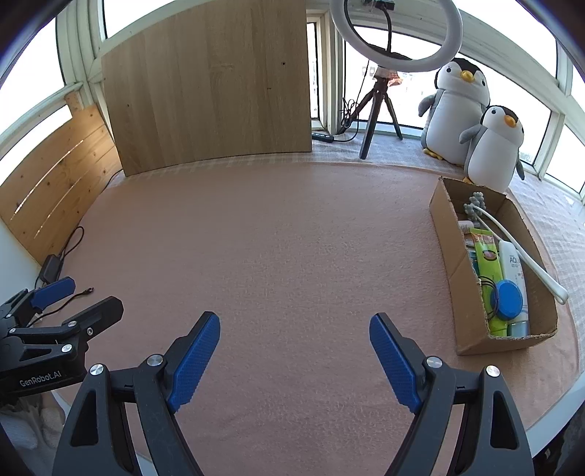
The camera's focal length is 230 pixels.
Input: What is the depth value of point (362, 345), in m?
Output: Roughly 0.217 meters
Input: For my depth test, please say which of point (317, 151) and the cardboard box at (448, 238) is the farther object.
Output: Point (317, 151)
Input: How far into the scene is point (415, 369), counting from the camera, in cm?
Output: Roughly 6.5 centimeters
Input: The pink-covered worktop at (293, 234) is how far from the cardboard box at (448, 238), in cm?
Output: Roughly 22.0 centimeters
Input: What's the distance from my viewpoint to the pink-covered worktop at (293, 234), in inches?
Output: Roughly 12.5 inches
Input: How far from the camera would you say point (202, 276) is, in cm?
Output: Roughly 28.3 centimeters
